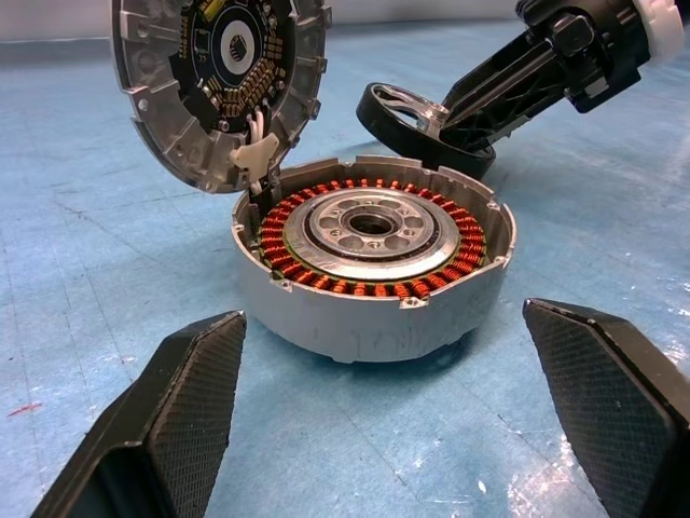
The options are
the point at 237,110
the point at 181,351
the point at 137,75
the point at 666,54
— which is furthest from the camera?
the point at 666,54

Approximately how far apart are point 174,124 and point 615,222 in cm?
21.0

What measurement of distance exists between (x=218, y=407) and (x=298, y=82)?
125 millimetres

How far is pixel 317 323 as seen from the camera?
0.12 metres

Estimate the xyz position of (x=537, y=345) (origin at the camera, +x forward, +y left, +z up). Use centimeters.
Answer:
(10.2, -4.5, -2.0)

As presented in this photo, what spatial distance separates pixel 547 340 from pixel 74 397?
13.1 centimetres

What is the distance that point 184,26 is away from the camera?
11.8 cm

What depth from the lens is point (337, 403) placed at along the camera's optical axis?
0.13 m

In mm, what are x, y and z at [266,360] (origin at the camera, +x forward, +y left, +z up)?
(137, 26, -32)

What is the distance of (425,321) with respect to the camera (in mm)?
117

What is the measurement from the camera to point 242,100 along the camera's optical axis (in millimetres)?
146

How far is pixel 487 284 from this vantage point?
0.13 m

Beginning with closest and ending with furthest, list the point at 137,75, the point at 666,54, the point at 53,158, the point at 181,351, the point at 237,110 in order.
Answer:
the point at 181,351
the point at 137,75
the point at 237,110
the point at 666,54
the point at 53,158

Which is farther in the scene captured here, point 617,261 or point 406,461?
point 617,261

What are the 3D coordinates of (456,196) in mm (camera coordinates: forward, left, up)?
(172, -44, 26)

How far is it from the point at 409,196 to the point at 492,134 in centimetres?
7.5

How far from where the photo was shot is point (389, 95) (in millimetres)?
240

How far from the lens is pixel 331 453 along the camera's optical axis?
11.4cm

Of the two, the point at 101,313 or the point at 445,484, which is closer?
the point at 445,484

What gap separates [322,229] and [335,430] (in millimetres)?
65

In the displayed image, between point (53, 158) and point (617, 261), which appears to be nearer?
point (617, 261)

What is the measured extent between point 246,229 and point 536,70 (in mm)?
147

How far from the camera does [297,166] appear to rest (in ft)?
0.57
